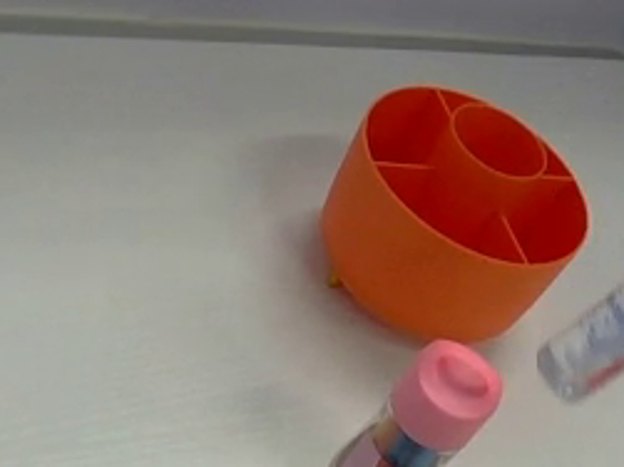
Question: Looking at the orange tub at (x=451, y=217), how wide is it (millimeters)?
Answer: 135 mm

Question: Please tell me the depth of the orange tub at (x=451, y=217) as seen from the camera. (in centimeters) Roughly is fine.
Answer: 56 cm

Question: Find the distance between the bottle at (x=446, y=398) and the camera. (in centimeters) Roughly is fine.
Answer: 41 cm

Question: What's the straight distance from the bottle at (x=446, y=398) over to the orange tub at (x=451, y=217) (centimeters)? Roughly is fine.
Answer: 18 cm

